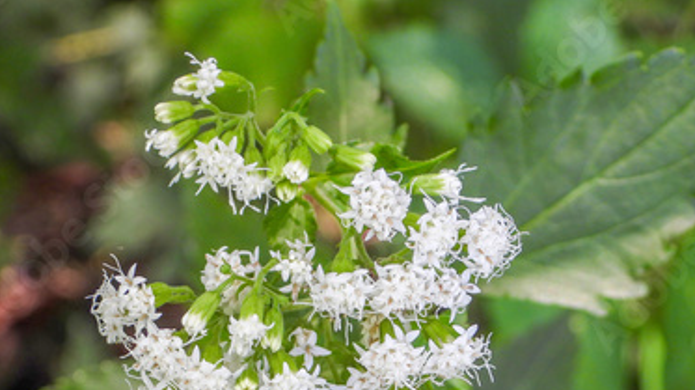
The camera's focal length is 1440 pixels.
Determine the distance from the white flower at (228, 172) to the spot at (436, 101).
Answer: 14.3 cm
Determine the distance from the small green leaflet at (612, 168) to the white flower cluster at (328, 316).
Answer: 4.8 cm
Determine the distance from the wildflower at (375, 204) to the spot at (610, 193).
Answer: 4.3 cm
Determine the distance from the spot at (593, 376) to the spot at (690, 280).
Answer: 2.9 cm
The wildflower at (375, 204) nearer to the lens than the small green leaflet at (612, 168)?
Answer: Yes
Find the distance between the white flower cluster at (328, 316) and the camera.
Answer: 17.3 cm
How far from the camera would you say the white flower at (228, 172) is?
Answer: 17.0 cm
